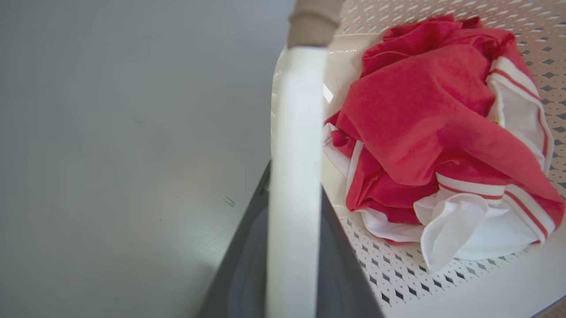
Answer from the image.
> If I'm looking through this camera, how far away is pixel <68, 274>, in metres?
0.313 metres
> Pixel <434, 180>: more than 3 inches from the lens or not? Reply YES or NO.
YES
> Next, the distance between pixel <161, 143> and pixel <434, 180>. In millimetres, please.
370 millimetres
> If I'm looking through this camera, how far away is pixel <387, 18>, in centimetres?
17.6 centimetres
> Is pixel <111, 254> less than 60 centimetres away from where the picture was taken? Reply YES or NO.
YES
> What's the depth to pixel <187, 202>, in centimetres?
35.6 centimetres
